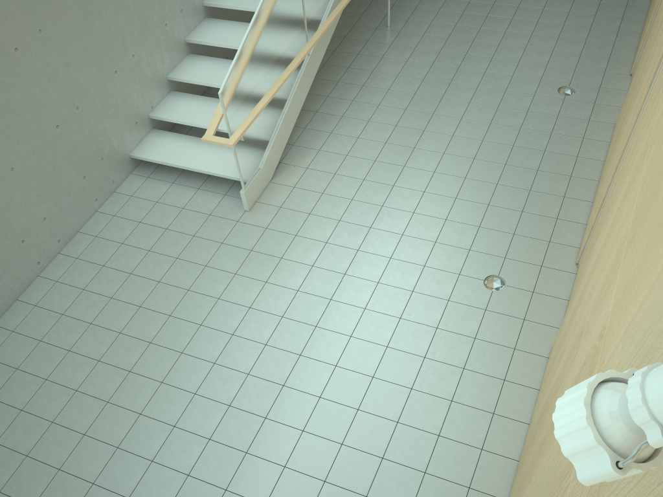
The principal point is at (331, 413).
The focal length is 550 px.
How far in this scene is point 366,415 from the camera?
4.22 m

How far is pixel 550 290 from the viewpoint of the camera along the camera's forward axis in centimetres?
471

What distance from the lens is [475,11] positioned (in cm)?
721

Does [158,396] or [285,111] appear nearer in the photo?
[158,396]

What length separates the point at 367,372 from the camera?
442 cm

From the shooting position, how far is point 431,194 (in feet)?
17.9

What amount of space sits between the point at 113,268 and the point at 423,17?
5.41m

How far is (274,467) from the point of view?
4056 millimetres

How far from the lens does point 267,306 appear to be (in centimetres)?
487

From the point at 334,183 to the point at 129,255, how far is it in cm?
218

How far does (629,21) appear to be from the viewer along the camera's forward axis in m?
6.78

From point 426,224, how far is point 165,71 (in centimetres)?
345

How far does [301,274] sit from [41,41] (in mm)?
2887

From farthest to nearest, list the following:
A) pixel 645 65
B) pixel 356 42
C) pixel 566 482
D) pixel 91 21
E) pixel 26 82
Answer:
1. pixel 356 42
2. pixel 91 21
3. pixel 26 82
4. pixel 645 65
5. pixel 566 482

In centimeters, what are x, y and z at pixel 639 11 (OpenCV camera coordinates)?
(385, -502, 688)

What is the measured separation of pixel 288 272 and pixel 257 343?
0.84 meters

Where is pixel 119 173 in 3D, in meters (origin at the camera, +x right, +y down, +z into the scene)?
(-2.27, -2.57, 5.88)

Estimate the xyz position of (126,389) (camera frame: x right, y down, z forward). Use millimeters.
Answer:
(-1688, -191, 4532)

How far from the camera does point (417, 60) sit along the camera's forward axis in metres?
6.72

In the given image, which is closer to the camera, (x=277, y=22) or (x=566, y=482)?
(x=566, y=482)

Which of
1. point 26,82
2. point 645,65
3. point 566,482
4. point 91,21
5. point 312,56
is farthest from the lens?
point 312,56

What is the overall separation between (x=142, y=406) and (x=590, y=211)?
14.4ft

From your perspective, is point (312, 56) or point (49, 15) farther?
point (312, 56)
